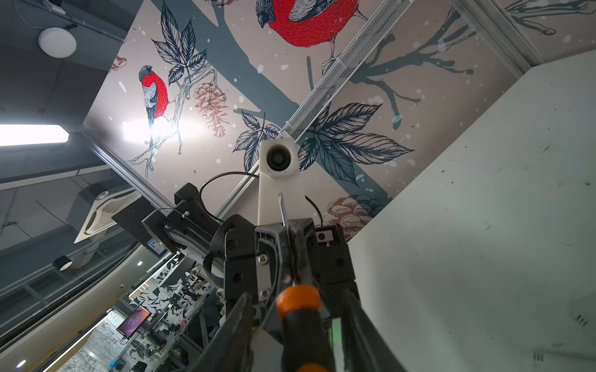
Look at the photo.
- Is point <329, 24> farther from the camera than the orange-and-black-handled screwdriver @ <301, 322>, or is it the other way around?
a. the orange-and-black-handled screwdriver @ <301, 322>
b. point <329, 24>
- b.
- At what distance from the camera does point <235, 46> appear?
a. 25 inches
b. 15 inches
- a.
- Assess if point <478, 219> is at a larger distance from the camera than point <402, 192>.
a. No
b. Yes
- a.
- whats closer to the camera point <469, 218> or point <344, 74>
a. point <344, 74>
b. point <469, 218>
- b.
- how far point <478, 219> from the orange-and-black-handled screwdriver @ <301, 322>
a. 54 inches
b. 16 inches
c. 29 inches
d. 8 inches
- b.
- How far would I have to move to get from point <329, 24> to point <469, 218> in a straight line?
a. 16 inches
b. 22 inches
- b.
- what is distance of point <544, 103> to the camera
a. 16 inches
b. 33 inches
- a.
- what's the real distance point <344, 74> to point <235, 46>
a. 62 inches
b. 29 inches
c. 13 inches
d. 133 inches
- c.
